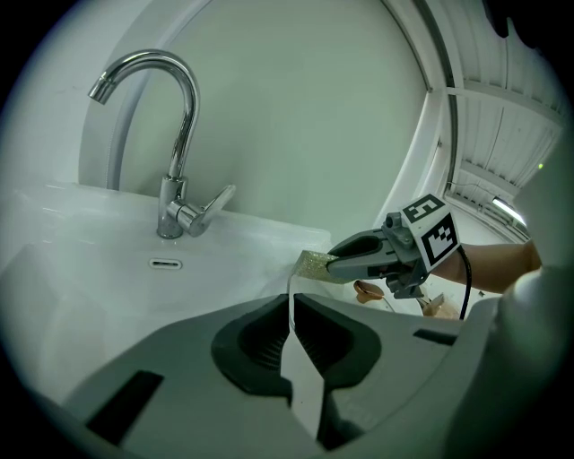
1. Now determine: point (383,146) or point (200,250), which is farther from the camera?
Point (383,146).
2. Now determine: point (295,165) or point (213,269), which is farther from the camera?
Point (295,165).
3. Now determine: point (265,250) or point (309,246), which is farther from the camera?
Point (309,246).
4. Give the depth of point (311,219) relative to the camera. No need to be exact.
27 in.
